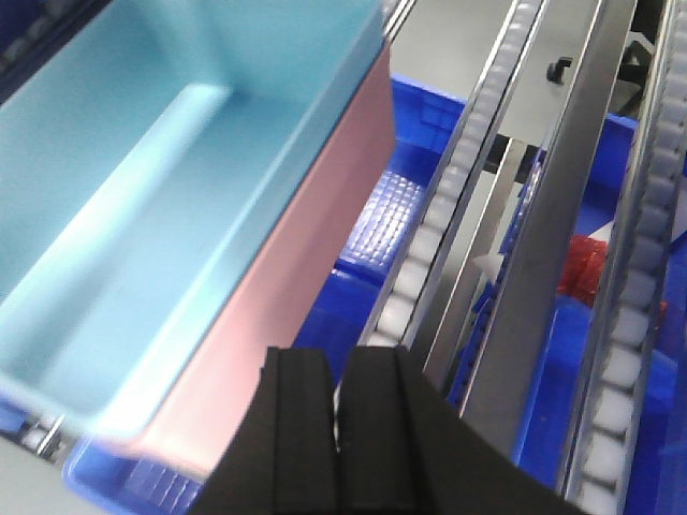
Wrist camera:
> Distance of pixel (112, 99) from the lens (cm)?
That's 43.6 cm.
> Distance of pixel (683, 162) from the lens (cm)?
That's 49.5 cm.
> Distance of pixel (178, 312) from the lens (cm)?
That's 23.5 cm.
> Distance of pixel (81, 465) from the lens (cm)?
That's 70.9 cm.
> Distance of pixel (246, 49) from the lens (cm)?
That's 44.3 cm.
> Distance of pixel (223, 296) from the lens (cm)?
That's 26.6 cm.
